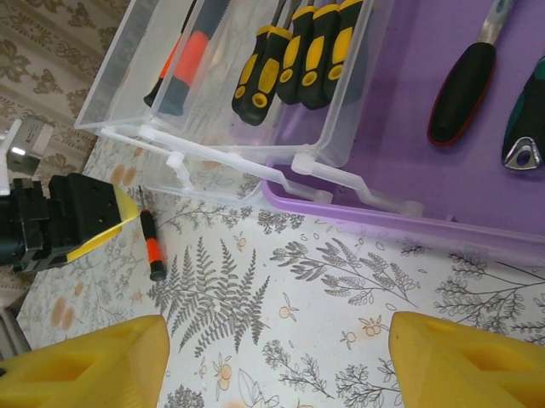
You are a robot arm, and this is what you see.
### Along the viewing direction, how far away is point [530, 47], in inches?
7.4

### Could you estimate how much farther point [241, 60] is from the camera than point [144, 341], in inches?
5.5

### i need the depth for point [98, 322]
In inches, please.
14.9

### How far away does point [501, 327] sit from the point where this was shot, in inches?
6.1

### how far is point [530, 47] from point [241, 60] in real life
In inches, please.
6.7

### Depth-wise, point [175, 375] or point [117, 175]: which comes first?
point [175, 375]

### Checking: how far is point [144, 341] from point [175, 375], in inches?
9.2

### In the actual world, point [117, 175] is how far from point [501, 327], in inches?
18.8

